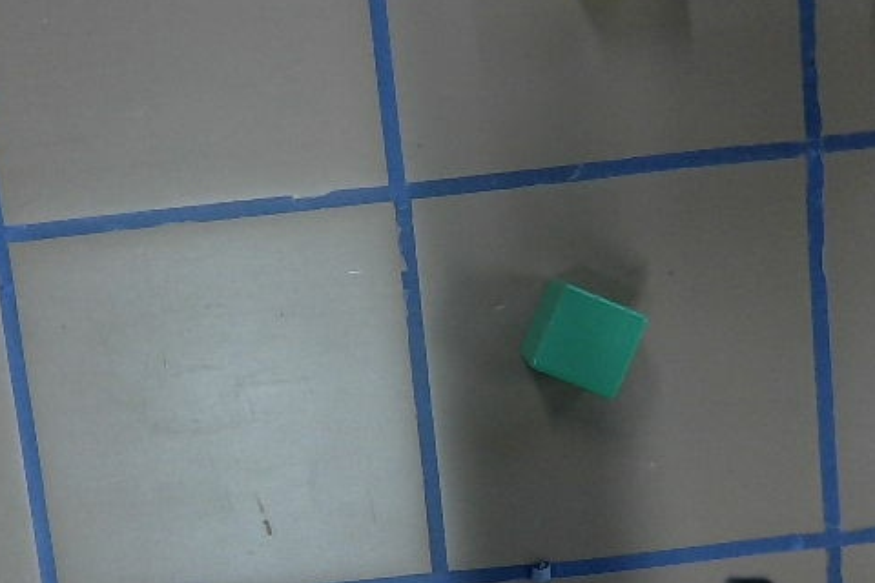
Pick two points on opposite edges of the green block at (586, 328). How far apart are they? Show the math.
Physical size ≈ 4.8 cm
Edge pixels: (565, 381), (600, 297)
Apparent size = √((600 - 565)² + (381 - 297)²) = 91 px
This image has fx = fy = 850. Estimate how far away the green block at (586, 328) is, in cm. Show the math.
Depth = focal length × physical size / apparent size = 850 × 4.8 / 91 = 44.8 cm
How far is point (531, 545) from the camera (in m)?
0.515
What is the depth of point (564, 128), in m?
0.488
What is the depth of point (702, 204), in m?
0.492
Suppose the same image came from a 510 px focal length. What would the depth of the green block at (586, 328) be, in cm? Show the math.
Depth = focal length × physical size / apparent size = 510 × 4.8 / 91 = 26.9 cm
